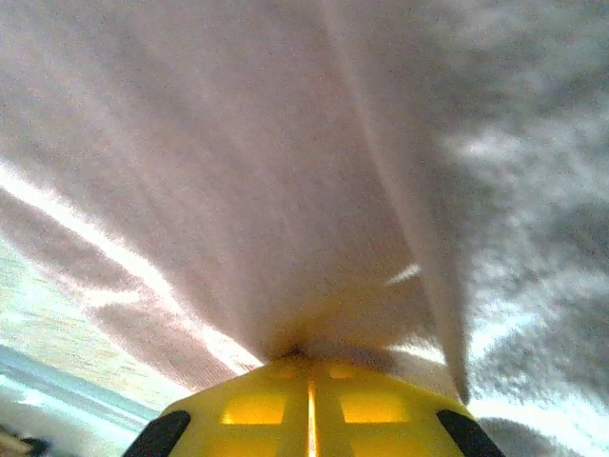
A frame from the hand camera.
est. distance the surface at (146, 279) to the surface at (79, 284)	33 mm
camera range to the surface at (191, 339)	111 mm
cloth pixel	(238, 189)
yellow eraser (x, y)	Not in view
